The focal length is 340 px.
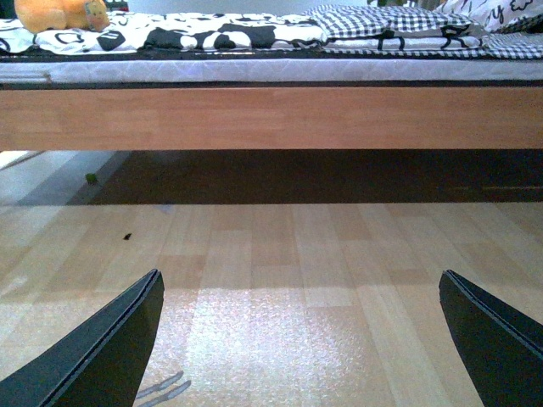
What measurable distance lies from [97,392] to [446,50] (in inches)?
42.78

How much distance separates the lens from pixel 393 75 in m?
0.882

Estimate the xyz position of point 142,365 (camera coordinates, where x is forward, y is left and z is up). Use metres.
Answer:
(0.089, 0.034, -0.042)

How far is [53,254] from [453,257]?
3.755ft

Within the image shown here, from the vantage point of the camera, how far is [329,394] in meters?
0.610

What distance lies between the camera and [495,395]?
81mm

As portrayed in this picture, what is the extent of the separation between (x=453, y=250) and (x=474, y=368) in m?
1.007

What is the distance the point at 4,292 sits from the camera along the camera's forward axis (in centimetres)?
84.2

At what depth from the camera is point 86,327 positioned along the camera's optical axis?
7.6 centimetres

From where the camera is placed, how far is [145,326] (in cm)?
8.9

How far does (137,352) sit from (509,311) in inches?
3.67

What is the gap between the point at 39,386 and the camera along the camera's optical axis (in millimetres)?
61

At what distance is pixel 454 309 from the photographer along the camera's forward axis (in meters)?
0.095

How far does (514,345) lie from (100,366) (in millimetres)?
90

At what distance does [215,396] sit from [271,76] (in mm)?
741

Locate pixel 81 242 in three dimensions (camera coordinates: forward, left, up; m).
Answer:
(1.012, 0.573, -0.108)

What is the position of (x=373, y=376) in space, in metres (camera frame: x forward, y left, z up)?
(0.639, -0.195, -0.322)

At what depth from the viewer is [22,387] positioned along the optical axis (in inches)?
2.42
